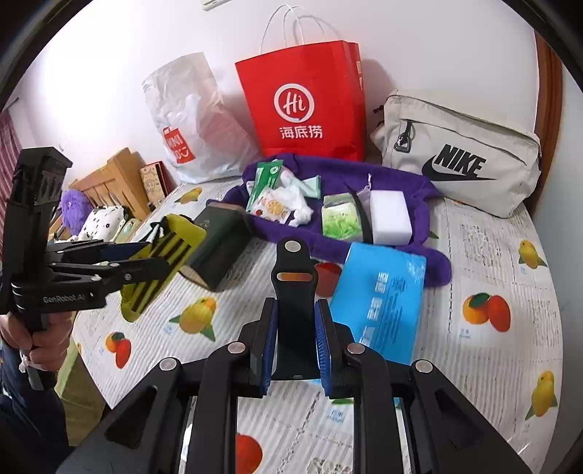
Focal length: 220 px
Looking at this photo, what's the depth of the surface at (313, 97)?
roughly 34.7 centimetres
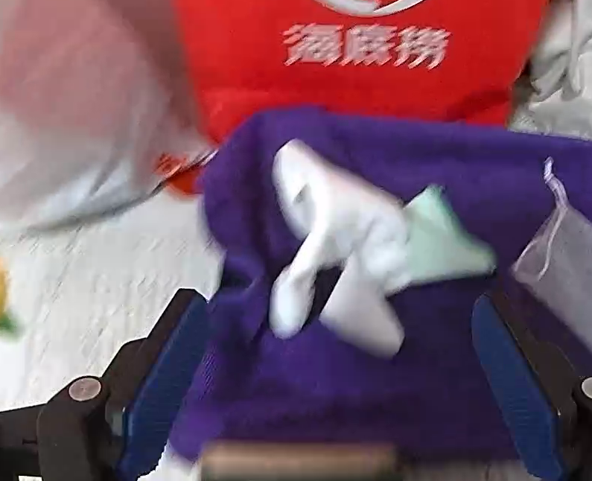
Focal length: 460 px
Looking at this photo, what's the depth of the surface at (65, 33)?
roughly 20.1 centimetres
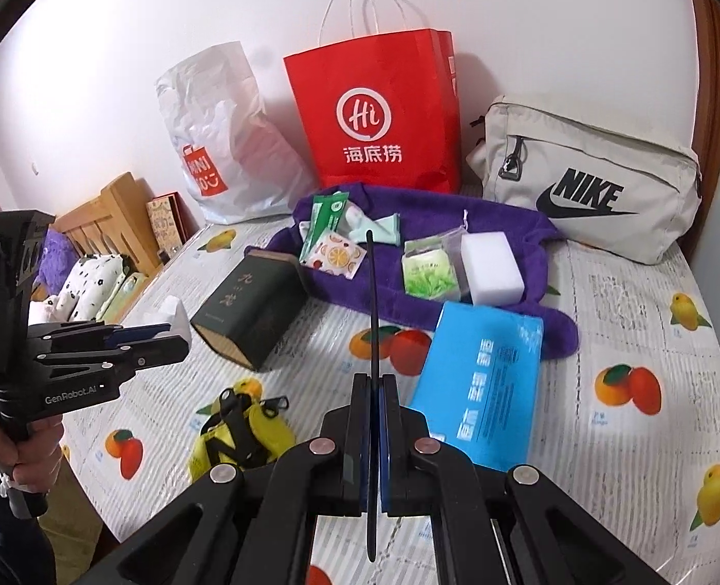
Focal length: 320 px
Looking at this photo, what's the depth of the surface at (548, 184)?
roughly 34.1 centimetres
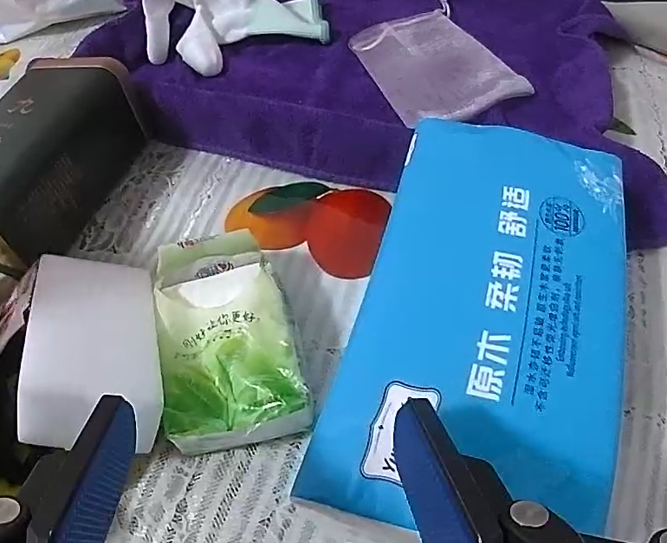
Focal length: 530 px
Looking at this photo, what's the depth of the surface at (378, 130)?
roughly 24.2 centimetres
